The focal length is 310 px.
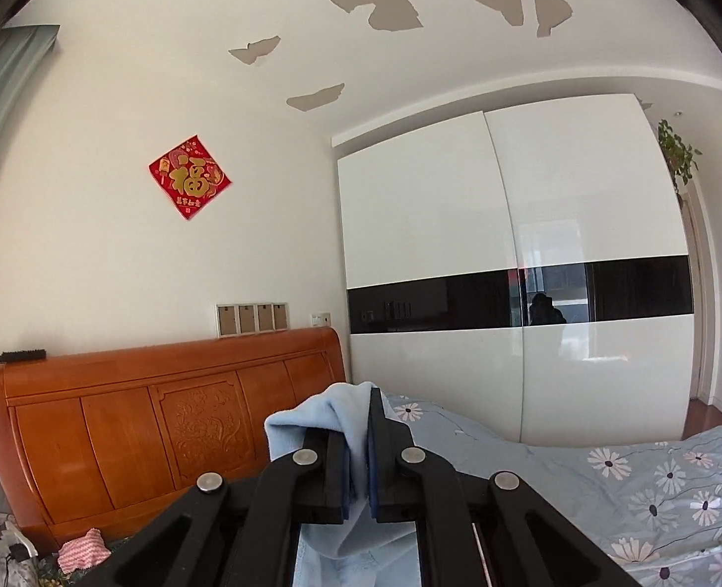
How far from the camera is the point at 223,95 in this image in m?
1.33

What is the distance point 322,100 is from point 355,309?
1395 millimetres

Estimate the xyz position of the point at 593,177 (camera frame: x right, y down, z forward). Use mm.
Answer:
(1191, -623, 1151)

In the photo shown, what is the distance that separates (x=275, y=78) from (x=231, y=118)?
0.38 metres

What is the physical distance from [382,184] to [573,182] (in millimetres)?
1145

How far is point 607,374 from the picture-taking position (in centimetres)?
112.0

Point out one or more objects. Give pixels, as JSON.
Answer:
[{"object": "black band", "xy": [527, 294]}]

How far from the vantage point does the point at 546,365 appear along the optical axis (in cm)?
132.3

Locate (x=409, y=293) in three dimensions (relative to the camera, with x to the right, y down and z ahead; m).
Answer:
(0.284, -0.004, 1.789)

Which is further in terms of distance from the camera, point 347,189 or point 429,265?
point 347,189

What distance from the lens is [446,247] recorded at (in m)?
1.64

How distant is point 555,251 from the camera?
1.31 meters

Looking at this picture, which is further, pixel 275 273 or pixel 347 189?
pixel 347 189

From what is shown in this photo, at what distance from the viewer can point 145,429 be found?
765mm

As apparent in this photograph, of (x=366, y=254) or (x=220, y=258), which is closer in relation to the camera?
(x=220, y=258)

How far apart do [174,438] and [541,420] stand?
1695mm

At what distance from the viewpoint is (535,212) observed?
135.7 cm

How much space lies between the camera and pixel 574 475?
762mm
